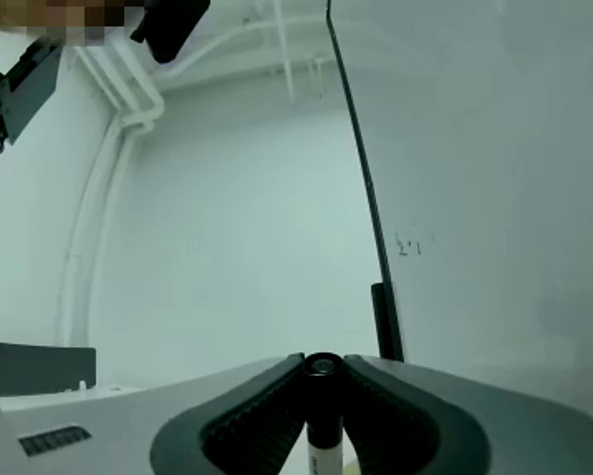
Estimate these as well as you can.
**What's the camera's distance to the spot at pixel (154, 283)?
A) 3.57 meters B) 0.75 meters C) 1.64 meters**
C

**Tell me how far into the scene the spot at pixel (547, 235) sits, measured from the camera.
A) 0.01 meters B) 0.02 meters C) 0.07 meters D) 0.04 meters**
C

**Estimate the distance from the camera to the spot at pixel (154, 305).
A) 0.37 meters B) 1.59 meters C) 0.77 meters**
B

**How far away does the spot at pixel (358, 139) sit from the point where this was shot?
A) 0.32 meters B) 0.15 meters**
A

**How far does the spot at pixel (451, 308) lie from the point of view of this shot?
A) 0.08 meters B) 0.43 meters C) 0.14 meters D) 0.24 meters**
C

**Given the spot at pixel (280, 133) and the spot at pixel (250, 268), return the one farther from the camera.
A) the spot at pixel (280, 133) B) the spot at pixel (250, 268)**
A

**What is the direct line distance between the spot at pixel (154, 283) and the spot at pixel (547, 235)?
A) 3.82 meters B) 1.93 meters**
B

